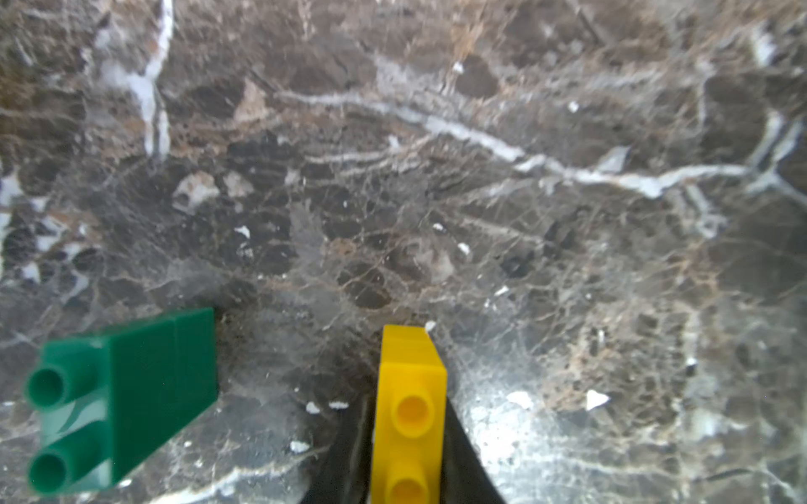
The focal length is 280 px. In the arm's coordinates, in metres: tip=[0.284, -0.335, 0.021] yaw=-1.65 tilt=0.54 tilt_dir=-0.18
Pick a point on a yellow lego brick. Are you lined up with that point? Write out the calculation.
Yellow lego brick: at (413, 379)
Spot straight below the gripper: (396, 404)
Offset right in the picture ≈ 0.003 m
Offset up in the picture ≈ 0.018 m
Picture right, in the arm's axes = (cos(yaw), sin(yaw)) = (cos(-1.65), sin(-1.65)) = (-0.079, -0.997)
Picture up, in the arm's axes = (-sin(yaw), cos(yaw)) = (0.997, -0.079)
Move = offset right × picture right + offset up × picture up = 0.003 × (-0.079, -0.997) + 0.018 × (0.997, -0.079) = (0.018, -0.004) m
Target = tip + move = (0.284, -0.335) + (0.018, -0.004) = (0.302, -0.339) m
Length of the move = √(0.018² + (-0.004)²) = 0.018 m
Lined up (within 0.02 m)? 0.018 < 0.02, so yes
